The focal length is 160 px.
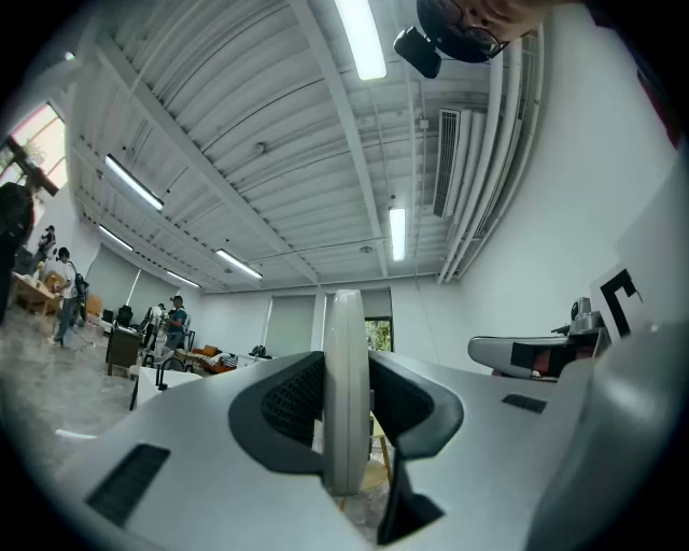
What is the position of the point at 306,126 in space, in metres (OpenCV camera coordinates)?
(-0.391, -1.596, 1.362)

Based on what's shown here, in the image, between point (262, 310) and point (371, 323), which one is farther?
point (262, 310)

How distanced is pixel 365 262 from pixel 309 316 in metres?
2.301

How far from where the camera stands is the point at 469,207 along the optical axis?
67.50 inches

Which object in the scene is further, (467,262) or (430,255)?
(430,255)

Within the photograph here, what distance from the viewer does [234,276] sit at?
4.769m

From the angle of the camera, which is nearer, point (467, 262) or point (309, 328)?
point (467, 262)

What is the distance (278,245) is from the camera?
9.986 ft

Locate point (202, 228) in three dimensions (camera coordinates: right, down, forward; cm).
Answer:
(-295.4, -97.8, 274.5)

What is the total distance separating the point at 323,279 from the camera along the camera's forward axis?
4.566 m

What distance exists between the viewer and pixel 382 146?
4.972 feet

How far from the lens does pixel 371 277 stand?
4.143 metres

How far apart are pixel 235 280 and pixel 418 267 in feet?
19.026

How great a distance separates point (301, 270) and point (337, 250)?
1.063 meters

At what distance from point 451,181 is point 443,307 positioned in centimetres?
296.3

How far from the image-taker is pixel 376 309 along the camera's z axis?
13.835 feet

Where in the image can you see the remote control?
(347, 399)

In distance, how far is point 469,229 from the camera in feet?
6.890
